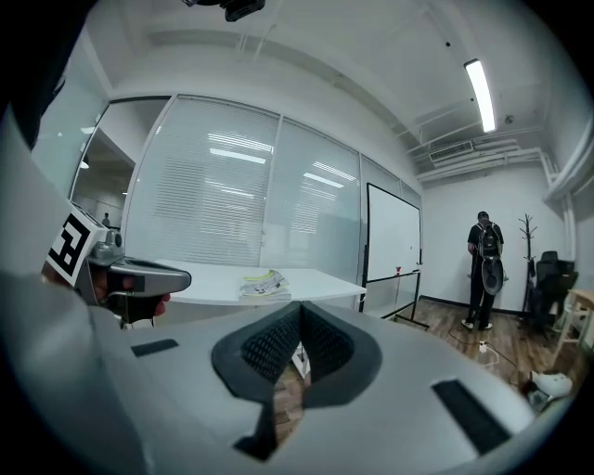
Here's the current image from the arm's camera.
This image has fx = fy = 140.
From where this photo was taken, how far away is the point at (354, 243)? About 1.45m.
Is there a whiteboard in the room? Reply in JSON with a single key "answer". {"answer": "yes"}
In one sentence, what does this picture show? A fisheye view over a gripper's dark textured fingers shows a white room with a table, a whiteboard and a person standing near the far wall.
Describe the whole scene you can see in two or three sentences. I see a white-walled room with a wood-look floor, glass partitions with blinds, and a long light on the ceiling. A white table with some printed papers on it stands by the glass, next to a whiteboard on a stand. On the right, a person in dark clothes wearing a backpack faces away near a coat stand and a dark chair, and on the left someone holds a device with a black-and-white marker on it.
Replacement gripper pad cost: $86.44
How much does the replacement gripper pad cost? The replacement gripper pad costs $86.44.
